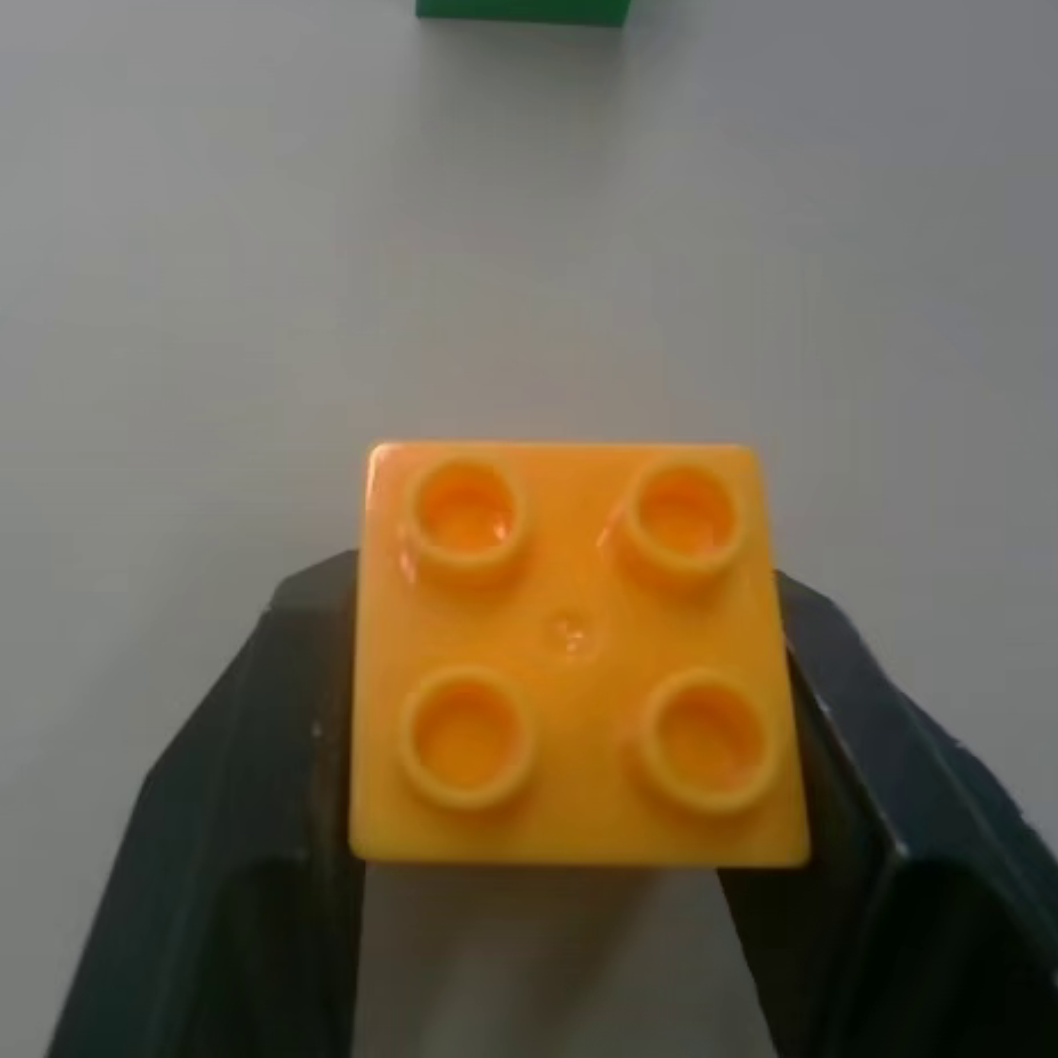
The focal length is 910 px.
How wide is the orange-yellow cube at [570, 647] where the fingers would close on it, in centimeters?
Approximately 3.4 centimetres.
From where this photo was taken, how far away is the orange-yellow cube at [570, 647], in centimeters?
Maybe 7.0 centimetres.
